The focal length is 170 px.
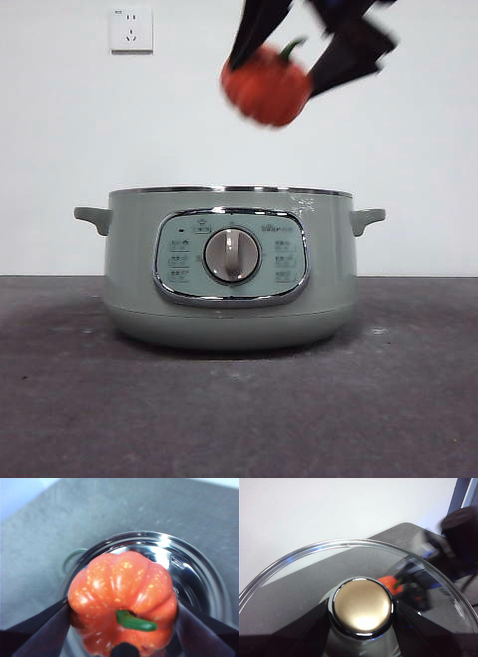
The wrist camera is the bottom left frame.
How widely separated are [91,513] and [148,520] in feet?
0.660

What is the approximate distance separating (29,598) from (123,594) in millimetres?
415

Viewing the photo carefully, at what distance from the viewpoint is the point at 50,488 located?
705 millimetres

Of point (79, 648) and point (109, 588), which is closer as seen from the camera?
point (79, 648)

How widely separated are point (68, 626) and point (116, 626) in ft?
0.102

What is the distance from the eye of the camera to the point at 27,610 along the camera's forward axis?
409mm

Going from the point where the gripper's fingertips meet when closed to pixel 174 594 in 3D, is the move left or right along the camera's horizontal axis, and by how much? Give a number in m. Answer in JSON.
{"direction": "right", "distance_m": 0.033}

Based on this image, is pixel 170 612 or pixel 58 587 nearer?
pixel 170 612

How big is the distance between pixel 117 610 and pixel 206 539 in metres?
0.406

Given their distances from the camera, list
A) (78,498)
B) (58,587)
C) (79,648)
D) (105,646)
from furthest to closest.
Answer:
(78,498) > (58,587) > (105,646) > (79,648)

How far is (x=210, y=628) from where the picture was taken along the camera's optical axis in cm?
7.3

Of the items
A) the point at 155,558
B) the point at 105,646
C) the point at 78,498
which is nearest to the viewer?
the point at 105,646

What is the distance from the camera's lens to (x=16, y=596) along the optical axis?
0.438 metres

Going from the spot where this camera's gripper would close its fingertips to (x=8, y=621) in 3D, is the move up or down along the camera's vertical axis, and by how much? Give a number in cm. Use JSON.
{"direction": "down", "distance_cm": 10.4}

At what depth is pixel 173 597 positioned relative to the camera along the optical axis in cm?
10.4

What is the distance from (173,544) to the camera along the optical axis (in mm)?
271

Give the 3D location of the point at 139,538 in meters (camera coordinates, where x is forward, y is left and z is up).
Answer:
(0.283, -0.028, 0.048)

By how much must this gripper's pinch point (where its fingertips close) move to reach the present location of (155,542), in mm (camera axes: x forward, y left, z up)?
(145, -55, 66)

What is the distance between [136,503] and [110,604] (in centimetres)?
51.9

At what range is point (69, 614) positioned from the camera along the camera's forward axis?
0.105 meters

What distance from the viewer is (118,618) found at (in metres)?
0.091

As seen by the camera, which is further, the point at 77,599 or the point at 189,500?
the point at 189,500

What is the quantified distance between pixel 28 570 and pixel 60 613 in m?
0.451

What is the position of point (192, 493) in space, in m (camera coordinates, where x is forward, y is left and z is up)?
(0.528, -0.219, 0.228)

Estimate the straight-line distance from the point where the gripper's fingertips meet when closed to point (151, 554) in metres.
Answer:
0.165

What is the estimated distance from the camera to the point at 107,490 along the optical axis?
2.044ft

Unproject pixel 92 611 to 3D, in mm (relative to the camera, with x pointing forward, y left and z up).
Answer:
(93, 16, -25)
